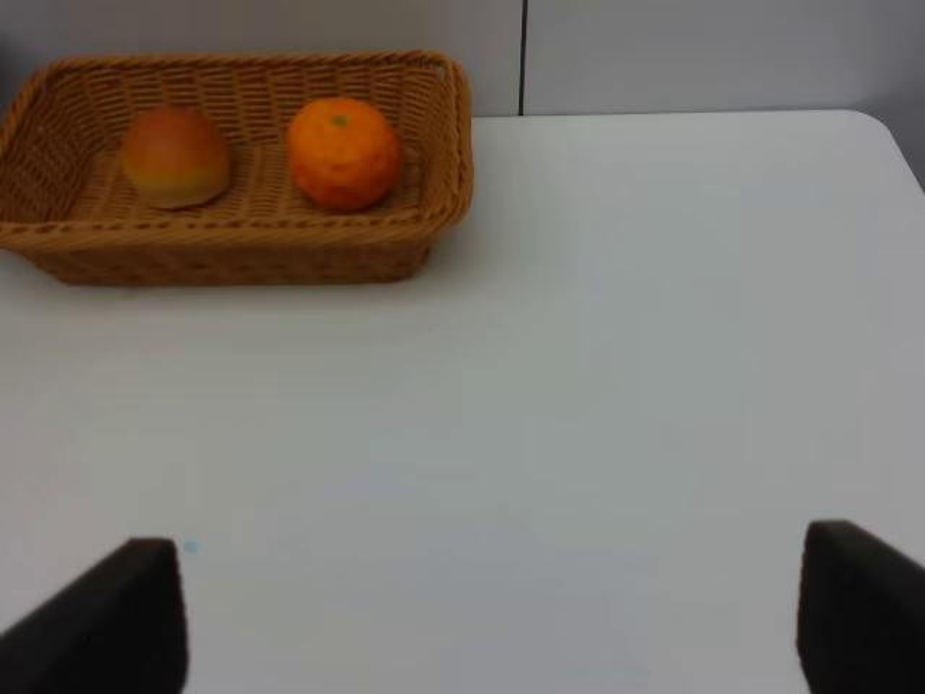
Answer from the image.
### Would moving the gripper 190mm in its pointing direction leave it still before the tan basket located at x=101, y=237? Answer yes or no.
Yes.

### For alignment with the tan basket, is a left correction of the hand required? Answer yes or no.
Yes.

